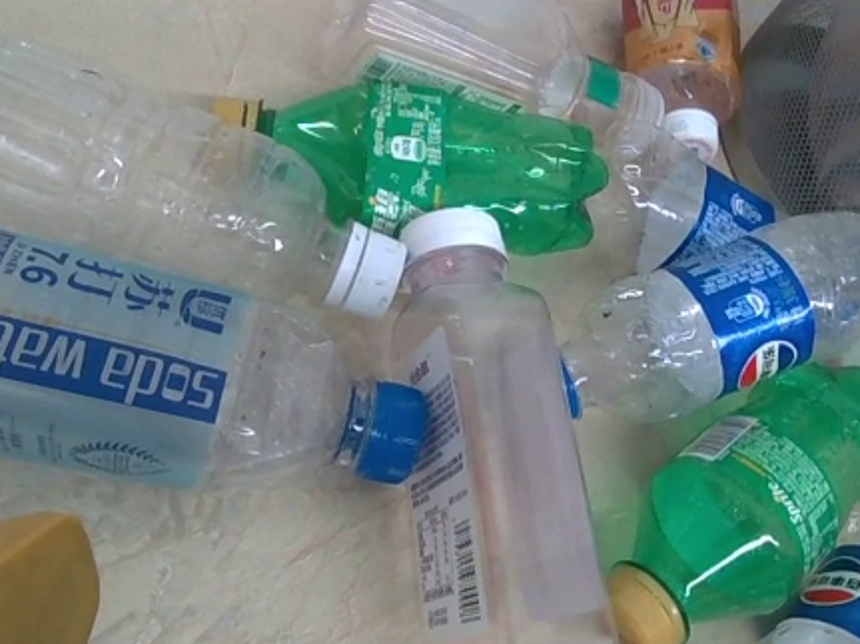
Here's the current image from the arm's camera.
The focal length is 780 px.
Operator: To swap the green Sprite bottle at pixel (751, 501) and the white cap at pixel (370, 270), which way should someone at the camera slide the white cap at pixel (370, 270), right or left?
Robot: right
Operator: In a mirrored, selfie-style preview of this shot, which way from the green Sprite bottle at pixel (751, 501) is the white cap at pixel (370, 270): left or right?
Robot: right
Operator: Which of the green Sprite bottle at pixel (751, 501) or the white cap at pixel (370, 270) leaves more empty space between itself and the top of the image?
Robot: the green Sprite bottle
